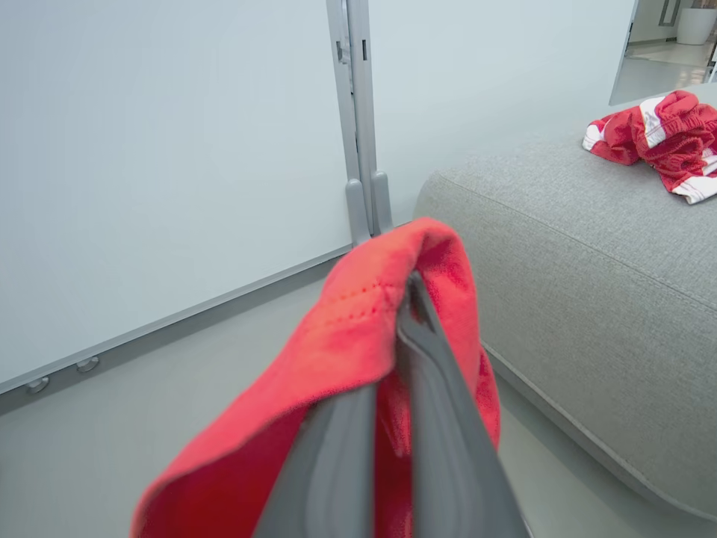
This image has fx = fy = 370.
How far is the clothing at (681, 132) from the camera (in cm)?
42.4
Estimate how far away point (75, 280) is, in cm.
57.7
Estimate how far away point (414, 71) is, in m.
0.757
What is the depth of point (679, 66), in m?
3.031
